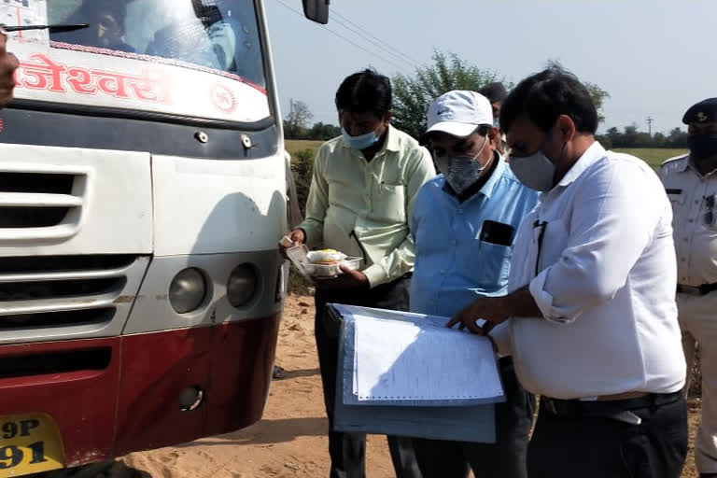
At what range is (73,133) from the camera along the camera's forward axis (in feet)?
9.14

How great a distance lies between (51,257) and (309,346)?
17.1ft

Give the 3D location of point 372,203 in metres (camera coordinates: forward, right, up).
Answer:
(3.60, 0.07, 0.17)

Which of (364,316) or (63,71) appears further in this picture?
(63,71)

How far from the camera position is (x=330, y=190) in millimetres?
3777

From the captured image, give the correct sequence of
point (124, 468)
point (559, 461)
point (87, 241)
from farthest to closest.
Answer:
point (124, 468), point (87, 241), point (559, 461)

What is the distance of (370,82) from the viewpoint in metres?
3.53

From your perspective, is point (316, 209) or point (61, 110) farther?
point (316, 209)

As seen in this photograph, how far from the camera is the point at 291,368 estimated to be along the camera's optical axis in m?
6.98

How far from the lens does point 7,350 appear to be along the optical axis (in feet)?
8.66

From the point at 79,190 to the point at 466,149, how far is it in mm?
1428

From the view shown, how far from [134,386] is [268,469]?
6.13 feet

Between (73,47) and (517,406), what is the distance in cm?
221

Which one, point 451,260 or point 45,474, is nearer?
point 451,260

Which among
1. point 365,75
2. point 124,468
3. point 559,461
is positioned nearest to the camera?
point 559,461

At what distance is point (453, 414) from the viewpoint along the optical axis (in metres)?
2.25

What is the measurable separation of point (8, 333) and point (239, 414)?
1.06 m

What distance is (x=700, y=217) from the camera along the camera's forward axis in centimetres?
438

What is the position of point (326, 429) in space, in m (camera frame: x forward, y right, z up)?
(5.38, -0.23, -1.36)

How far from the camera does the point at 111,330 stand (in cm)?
284

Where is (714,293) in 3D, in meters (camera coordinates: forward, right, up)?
(4.30, 2.03, -0.31)

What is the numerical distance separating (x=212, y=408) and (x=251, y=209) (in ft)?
2.82

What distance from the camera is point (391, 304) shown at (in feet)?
11.9
